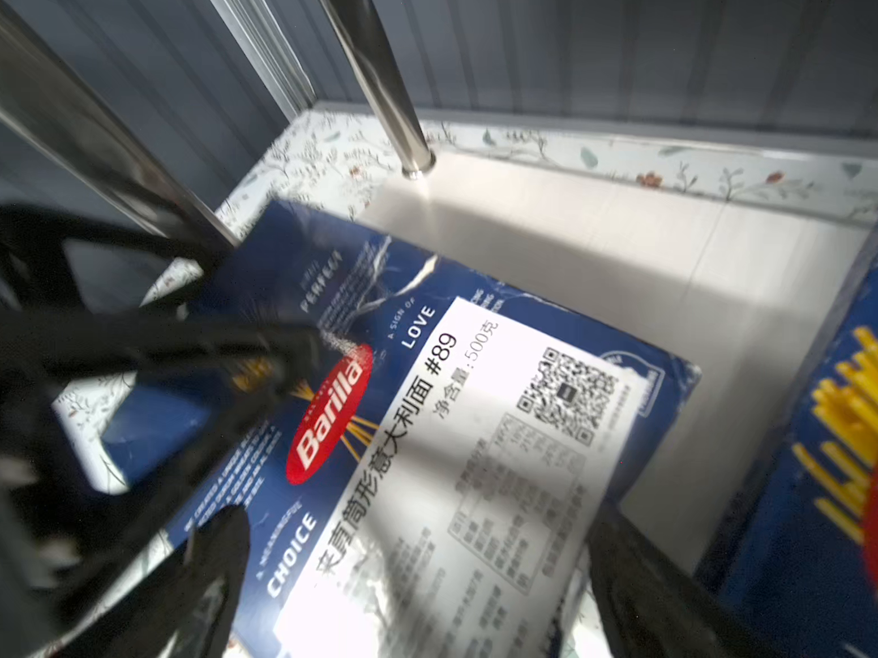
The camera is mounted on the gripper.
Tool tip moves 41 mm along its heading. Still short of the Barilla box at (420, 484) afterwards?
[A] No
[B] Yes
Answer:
A
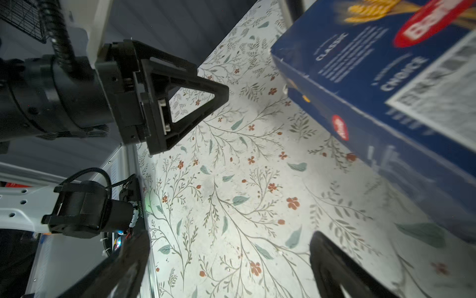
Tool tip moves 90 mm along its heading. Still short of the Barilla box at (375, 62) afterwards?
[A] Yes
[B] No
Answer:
B
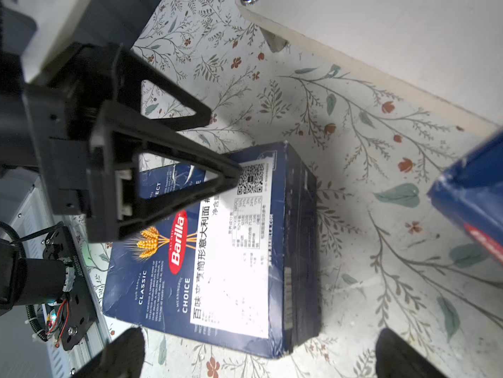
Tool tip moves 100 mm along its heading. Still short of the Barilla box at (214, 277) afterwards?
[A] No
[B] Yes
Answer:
A
